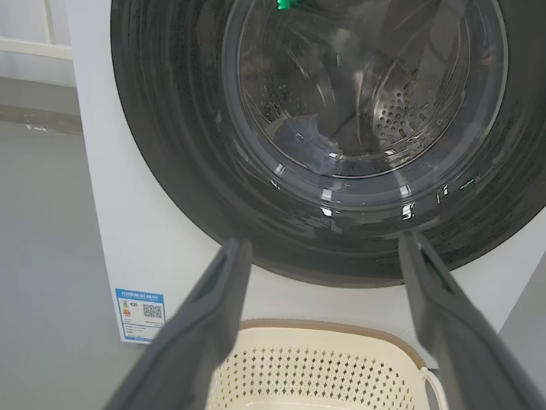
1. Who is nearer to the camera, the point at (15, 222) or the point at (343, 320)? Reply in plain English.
The point at (343, 320), it seems.
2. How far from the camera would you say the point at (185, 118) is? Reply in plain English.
Depth: 38.6 cm.
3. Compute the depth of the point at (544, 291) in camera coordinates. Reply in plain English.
Around 77.5 cm.
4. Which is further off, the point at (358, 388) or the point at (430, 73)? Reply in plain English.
That would be the point at (358, 388).
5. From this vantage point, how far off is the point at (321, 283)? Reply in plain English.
That's 46.4 cm.
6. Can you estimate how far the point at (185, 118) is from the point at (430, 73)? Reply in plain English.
The distance is about 25.9 cm.
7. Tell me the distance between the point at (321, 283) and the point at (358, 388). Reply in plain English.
Somewhere around 18.8 cm.
